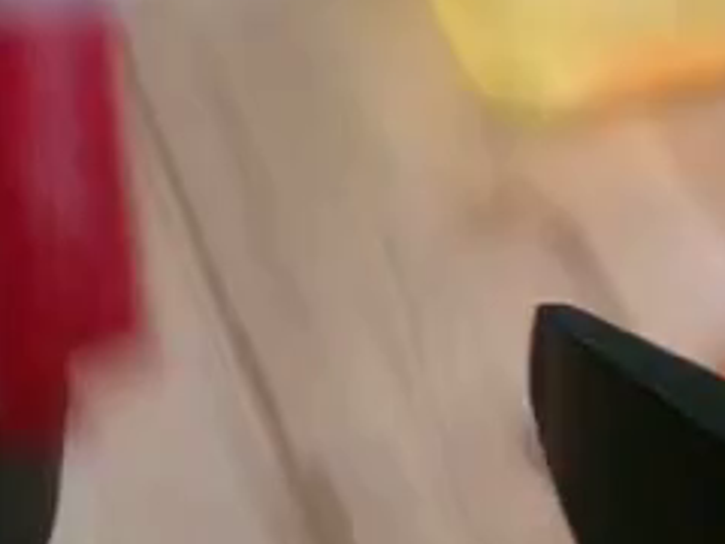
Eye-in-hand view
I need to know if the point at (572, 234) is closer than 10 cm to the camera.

No.

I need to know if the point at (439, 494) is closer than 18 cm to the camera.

No.

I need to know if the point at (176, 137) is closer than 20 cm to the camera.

No.

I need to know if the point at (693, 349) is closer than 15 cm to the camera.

No.

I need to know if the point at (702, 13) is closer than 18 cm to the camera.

No.

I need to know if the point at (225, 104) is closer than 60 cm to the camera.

Yes.

